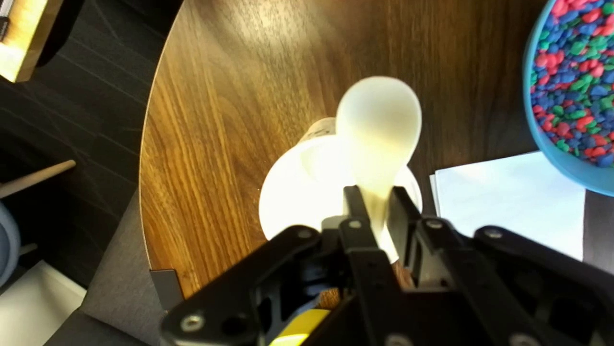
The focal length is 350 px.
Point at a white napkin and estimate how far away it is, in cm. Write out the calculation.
Position in the image: (510, 192)
Edge pixels: (431, 178), (583, 211)
Size in pixels = sqrt((583 - 431)^2 + (211 - 178)^2) = 156 px
Real size ≈ 13.3 cm
Depth = focal length * real size / size in pixels = 350 * 13.3 / 156 = 29.8 cm
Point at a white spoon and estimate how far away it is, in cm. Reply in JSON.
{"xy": [378, 111], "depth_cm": 17.4}
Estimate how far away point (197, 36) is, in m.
0.27
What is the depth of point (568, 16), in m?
0.21
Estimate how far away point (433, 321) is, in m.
0.09
